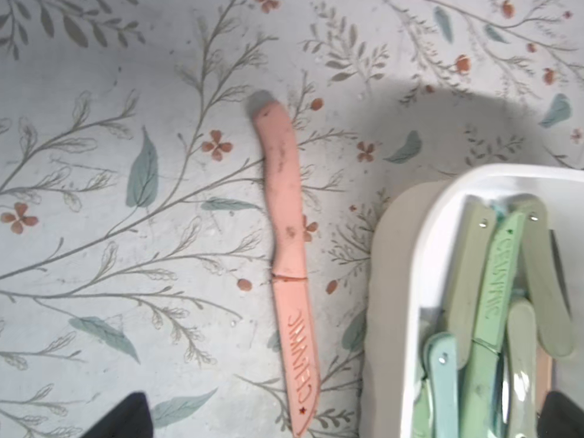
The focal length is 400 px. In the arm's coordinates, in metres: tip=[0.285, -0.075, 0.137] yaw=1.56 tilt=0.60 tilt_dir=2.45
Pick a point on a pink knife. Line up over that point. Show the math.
Pink knife: at (289, 275)
Going straight down, the gripper lands at: (249, 284)
Offset right in the image ≈ 0.019 m
Offset up in the image ≈ 0.004 m
Image right, in the arm's axes = (cos(yaw), sin(yaw)) = (cos(1.56), sin(1.56)) = (0.011, 1.000)
Image up, in the arm's axes = (-sin(yaw), cos(yaw)) = (-1.000, 0.011)
Move = offset right * image right + offset up * image up = 0.019 * (0.011, 1.000) + 0.004 * (-1.000, 0.011) = (-0.004, 0.019) m
Target = tip + move = (0.285, -0.075) + (-0.004, 0.019) = (0.281, -0.056) m
Distance to move = sqrt((-0.004)^2 + 0.019^2) = 0.019 m
Lined up to begin with (within 0.02 m)? 0.019 < 0.02, so yes
